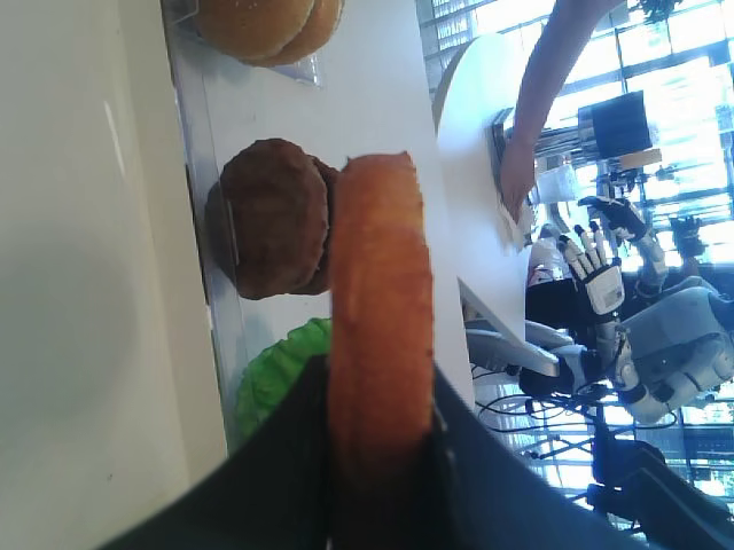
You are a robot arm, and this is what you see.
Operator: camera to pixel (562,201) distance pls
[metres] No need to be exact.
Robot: Approx. 1.49 metres
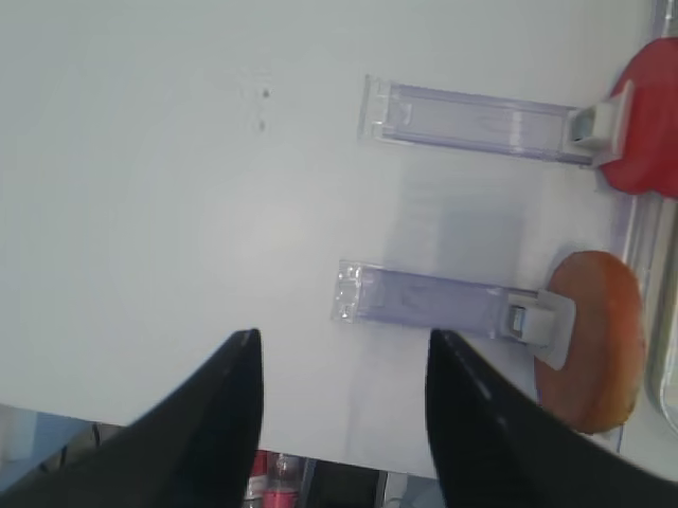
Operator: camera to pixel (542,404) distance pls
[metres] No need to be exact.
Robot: Approx. 0.29 metres
